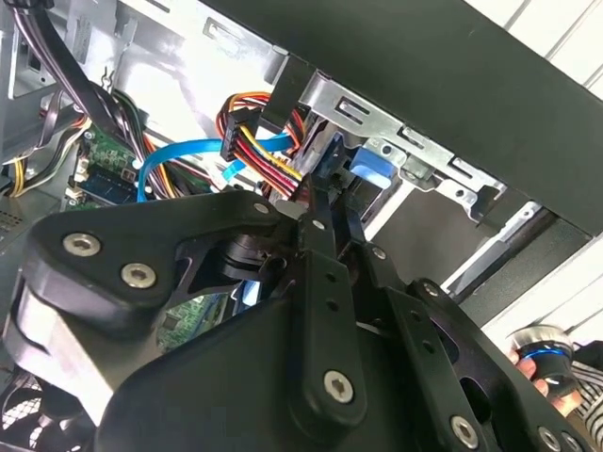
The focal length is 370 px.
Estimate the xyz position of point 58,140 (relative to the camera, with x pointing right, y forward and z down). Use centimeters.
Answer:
(-20.2, 31.0, -6.9)

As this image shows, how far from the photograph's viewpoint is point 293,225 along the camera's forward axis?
124 millimetres

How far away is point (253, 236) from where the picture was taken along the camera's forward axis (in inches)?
4.31

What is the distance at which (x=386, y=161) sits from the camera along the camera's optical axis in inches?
5.72

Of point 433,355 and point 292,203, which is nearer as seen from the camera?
point 433,355

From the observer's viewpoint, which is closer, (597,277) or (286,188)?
(286,188)

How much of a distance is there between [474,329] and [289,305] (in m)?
0.060

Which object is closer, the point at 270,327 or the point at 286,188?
the point at 270,327

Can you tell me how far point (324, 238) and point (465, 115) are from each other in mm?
60

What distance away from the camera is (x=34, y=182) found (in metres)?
0.314

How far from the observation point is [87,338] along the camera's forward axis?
0.068 meters

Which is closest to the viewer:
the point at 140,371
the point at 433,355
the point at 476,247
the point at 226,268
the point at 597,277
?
the point at 140,371

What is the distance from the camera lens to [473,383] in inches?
4.03

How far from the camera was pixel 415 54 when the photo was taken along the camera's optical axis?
0.109 meters

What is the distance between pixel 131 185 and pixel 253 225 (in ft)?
0.819

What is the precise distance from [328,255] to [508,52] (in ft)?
0.259

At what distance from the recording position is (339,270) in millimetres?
98

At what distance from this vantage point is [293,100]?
0.406 ft

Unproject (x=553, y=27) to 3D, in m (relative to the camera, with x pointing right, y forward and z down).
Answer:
(0.179, 0.260, -0.138)

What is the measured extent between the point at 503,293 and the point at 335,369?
118mm

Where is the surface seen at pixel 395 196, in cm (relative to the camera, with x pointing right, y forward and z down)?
(4.0, 15.7, -1.1)

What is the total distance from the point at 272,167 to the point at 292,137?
0.155 ft

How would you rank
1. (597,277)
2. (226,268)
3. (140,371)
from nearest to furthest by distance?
(140,371) → (226,268) → (597,277)
